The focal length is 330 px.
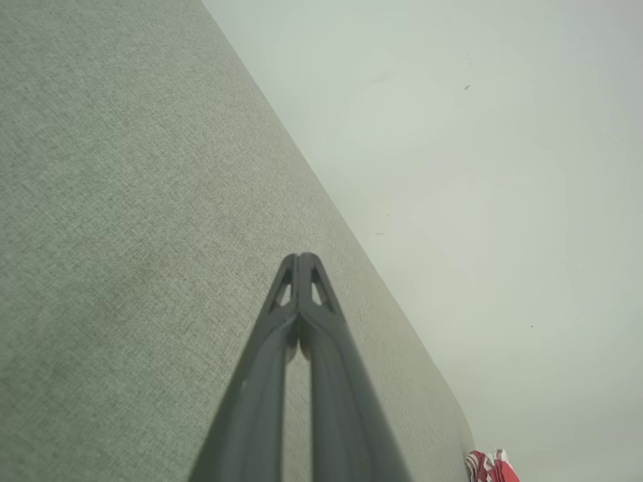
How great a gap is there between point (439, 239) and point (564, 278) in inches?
11.04

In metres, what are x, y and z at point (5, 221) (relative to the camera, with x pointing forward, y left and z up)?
(0.116, 0.127, 0.008)

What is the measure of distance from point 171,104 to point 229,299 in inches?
6.17

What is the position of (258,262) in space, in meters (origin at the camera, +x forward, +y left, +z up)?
(0.241, 0.048, -0.016)

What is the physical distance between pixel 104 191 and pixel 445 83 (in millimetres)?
546

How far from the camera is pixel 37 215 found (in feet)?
0.418

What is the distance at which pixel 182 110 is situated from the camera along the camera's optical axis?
247 millimetres

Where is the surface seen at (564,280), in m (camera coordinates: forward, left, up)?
(0.703, -0.512, -0.083)

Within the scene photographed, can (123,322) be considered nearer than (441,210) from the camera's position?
Yes

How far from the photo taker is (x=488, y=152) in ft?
1.938

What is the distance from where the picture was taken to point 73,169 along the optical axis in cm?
14.8

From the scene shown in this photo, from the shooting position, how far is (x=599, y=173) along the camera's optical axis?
59.0 centimetres

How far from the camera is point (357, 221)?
0.674 m

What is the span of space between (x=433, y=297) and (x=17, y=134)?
759mm

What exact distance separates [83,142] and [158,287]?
0.280 feet

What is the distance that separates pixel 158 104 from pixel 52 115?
0.083m

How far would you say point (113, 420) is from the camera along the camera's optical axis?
124mm

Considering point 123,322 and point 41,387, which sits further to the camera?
point 123,322

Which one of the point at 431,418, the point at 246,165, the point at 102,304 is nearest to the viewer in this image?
the point at 102,304

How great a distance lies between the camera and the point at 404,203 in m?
0.649

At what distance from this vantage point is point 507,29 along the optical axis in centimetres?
50.2

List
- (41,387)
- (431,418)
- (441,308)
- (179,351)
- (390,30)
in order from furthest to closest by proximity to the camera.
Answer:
(441,308) → (390,30) → (431,418) → (179,351) → (41,387)
